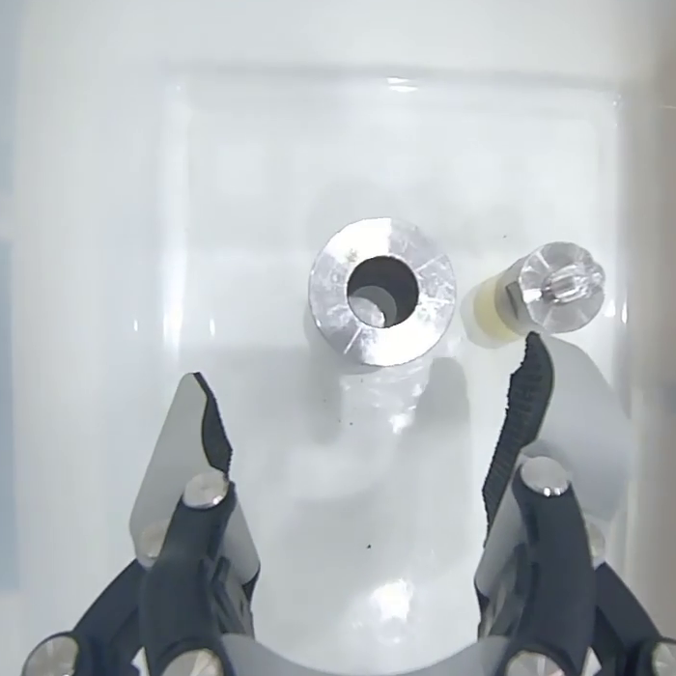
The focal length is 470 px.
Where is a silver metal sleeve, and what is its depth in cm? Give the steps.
Pixel: (401, 333)
Edge pixels: (329, 240), (433, 345)
Span in pixels = sqrt((433 - 329)^2 + (345 - 240)^2) = 148 px
Real span: about 3.8 cm
Distance from the camera = focal length * real span / span in pixels = 470 * 3.8 / 148 = 12.1 cm
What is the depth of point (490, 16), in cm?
13.7
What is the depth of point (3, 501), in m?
0.152
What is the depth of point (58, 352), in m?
0.152
